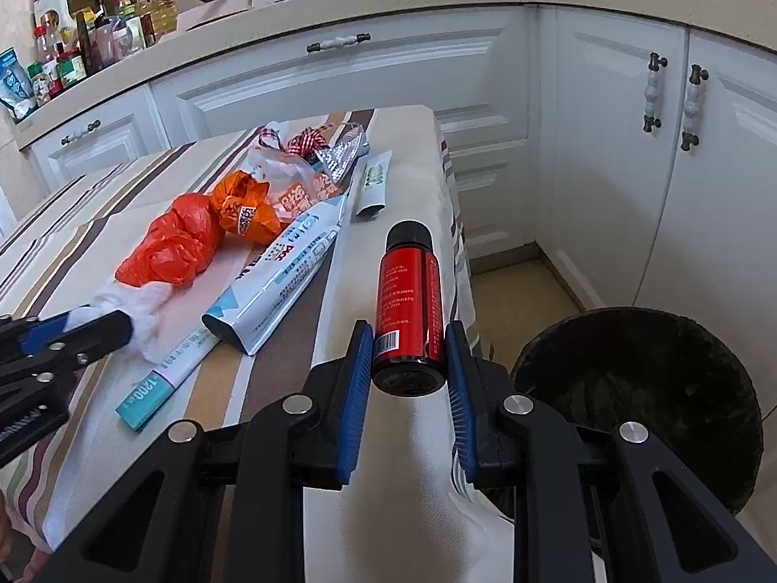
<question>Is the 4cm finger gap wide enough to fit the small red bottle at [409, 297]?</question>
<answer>yes</answer>
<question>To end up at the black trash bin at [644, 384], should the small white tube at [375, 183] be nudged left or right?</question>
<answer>right</answer>
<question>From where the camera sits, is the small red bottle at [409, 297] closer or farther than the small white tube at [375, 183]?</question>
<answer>closer</answer>
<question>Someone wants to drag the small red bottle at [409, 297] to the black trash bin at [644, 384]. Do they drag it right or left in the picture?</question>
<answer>right</answer>
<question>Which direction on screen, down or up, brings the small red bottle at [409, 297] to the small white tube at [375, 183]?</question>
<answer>up</answer>
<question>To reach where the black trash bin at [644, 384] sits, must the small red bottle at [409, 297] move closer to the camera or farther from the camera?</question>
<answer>farther</answer>
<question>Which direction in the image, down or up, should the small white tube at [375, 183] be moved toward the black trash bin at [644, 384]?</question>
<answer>down</answer>
